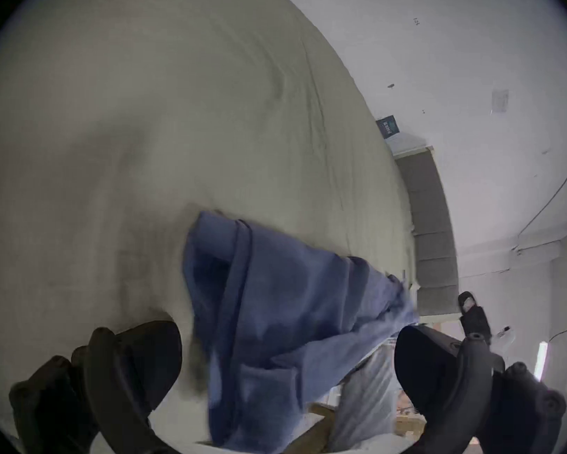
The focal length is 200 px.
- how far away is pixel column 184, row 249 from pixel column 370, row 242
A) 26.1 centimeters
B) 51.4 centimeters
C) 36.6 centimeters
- C
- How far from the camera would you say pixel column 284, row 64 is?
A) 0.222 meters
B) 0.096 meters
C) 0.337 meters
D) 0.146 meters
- A
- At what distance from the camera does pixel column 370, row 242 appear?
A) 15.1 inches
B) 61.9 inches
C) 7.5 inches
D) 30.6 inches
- A
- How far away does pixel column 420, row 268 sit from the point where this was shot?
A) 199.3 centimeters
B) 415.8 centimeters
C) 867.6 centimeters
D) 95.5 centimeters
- D
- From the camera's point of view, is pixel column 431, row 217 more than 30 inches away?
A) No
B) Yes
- B
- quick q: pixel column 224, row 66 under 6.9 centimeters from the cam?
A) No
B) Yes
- A
